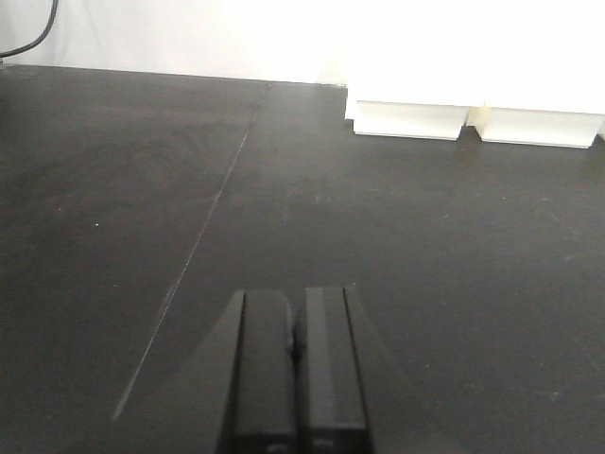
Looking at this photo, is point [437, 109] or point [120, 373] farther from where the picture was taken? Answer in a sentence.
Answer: Point [437, 109] is further away.
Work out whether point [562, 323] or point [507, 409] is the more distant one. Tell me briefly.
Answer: Point [562, 323], by depth.
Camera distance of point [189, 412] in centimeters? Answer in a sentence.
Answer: Its depth is about 6.8 cm.
